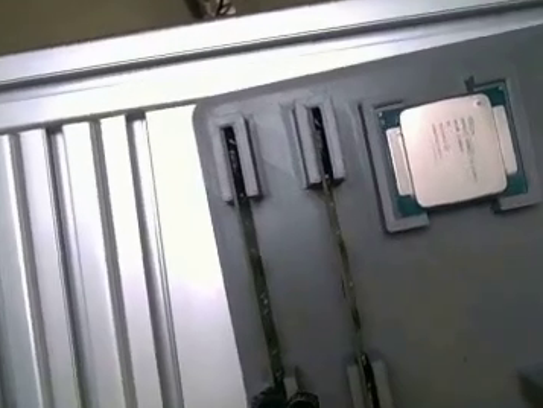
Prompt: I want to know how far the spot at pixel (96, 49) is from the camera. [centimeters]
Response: 27.8cm

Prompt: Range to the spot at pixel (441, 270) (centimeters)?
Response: 26.0cm

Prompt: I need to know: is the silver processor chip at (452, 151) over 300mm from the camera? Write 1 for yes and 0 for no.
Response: 0

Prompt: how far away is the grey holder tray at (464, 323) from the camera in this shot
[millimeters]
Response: 258mm

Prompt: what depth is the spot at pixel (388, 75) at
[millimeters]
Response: 266mm

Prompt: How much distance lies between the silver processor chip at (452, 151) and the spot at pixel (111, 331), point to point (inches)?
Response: 6.7in

